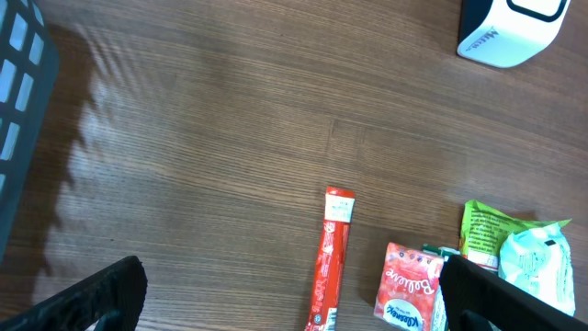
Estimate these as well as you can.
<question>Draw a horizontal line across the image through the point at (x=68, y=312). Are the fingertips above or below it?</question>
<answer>above</answer>
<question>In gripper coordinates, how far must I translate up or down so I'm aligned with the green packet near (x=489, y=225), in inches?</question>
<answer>down: 4.9 inches</answer>
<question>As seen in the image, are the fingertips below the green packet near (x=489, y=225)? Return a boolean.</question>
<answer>true</answer>
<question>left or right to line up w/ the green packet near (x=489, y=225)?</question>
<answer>right</answer>
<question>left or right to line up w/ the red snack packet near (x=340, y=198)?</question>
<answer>right</answer>
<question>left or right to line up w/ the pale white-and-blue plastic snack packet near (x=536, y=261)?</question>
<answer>right</answer>
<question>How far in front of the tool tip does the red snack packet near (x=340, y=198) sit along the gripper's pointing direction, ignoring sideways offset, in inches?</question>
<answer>7.4 inches</answer>
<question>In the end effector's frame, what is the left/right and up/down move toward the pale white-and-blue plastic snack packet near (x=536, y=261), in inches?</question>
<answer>right: 9.4 inches / down: 5.5 inches</answer>
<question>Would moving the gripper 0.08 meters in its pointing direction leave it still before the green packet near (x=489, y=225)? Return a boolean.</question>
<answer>true</answer>
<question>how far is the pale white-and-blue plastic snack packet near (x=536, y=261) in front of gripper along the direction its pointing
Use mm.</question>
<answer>150 millimeters</answer>
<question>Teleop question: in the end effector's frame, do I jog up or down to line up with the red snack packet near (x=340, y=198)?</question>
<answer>down</answer>
